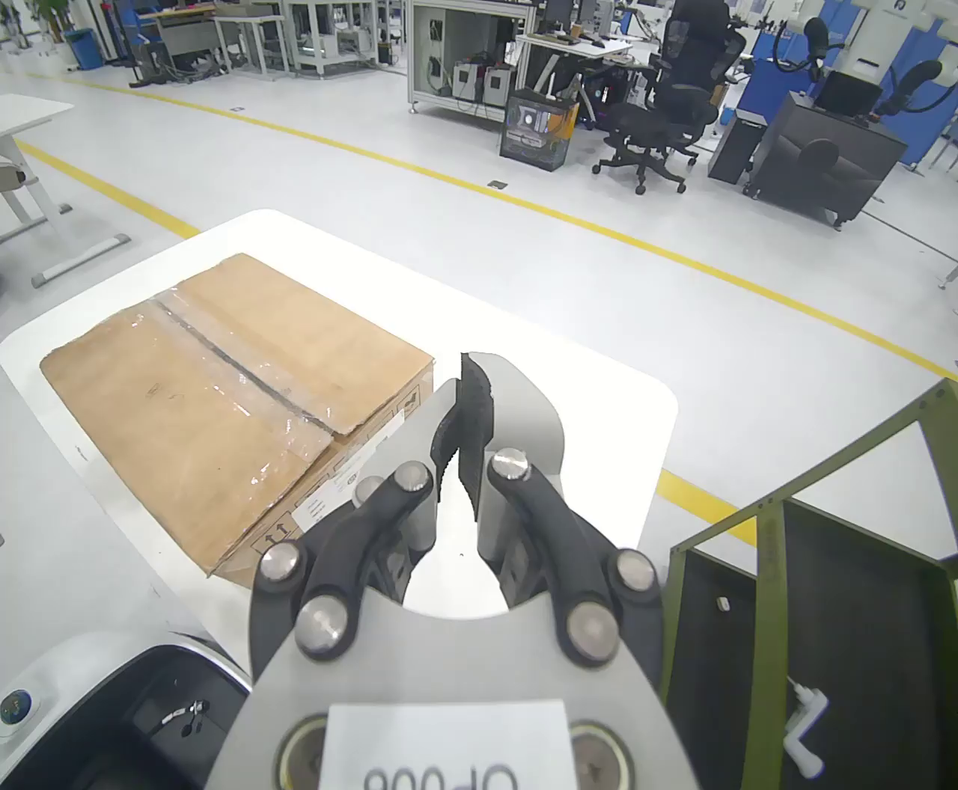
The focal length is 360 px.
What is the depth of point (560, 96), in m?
2.656
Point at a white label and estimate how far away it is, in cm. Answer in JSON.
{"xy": [497, 744], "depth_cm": 4.5}
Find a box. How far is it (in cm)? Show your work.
Position in the image: (234, 396)
Endpoints: (129, 488), (336, 304)
Size in pixels = sqrt((336 - 129)^2 + (488 - 304)^2) = 277 px
Actual size: about 23.6 cm
Distance from the camera = focal length * actual size / size in pixels = 360 * 23.6 / 277 = 30.7 cm
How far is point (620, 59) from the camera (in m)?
2.505
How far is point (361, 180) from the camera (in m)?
2.328
